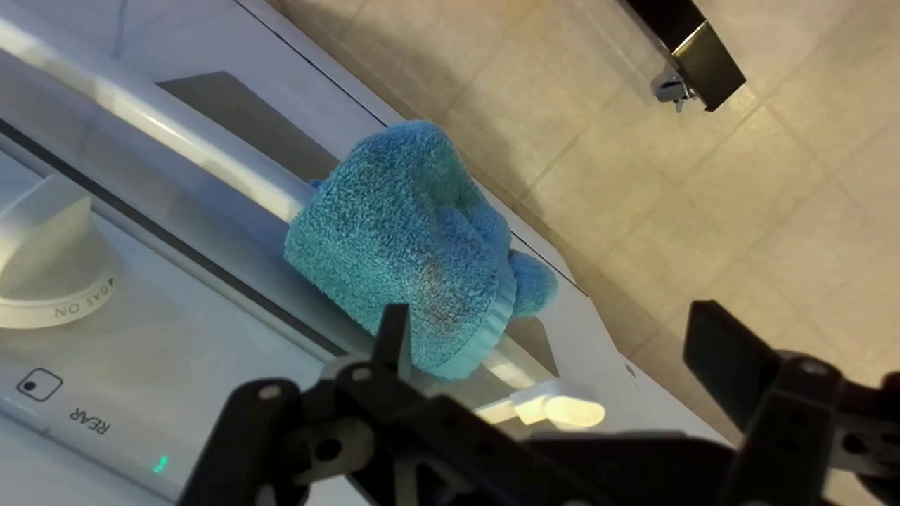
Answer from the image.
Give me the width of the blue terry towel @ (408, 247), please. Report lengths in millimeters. 117 mm
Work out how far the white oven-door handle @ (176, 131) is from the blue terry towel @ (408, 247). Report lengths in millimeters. 117 mm
